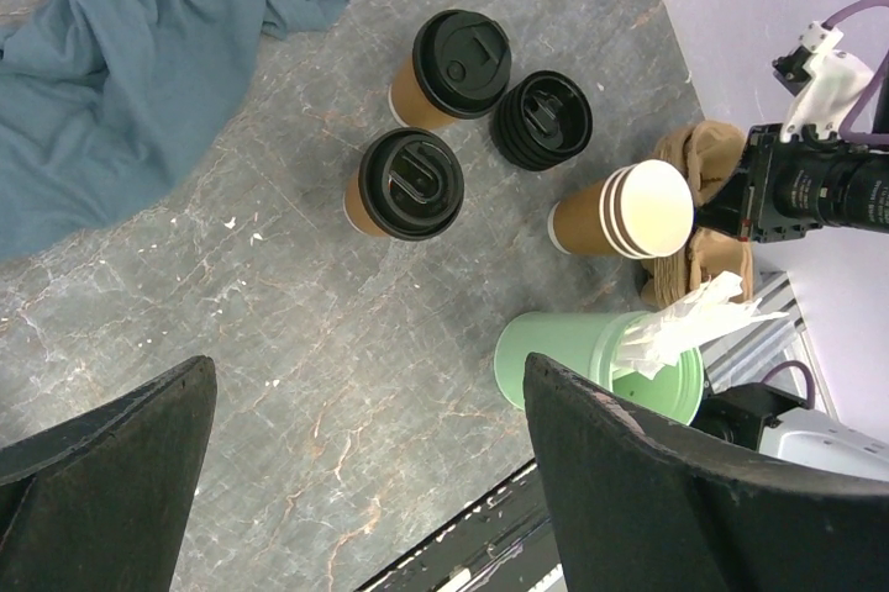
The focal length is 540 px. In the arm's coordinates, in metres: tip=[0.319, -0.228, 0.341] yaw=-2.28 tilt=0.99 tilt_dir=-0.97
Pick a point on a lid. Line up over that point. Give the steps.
Lid: pixel (462, 48)
Where the gripper would land: (234, 341)
Error right in the picture ≈ 0.164 m
Error up in the picture ≈ 0.233 m
Picture right, in the arm's axes = (cos(yaw), sin(yaw)) = (cos(-2.28), sin(-2.28)) = (-0.651, -0.759)
Picture up, in the arm's axes = (-sin(yaw), cos(yaw)) = (0.759, -0.651)
Move = error right × picture right + error up × picture up = 0.164 × (-0.651, -0.759) + 0.233 × (0.759, -0.651) = (0.070, -0.276) m
Goal = tip + move = (0.319, -0.228) + (0.070, -0.276) = (0.389, -0.504) m
Length of the move = √(0.070² + (-0.276)²) = 0.285 m
Lined up to begin with (within 0.02 m)? 0.285 ≥ 0.02, so no
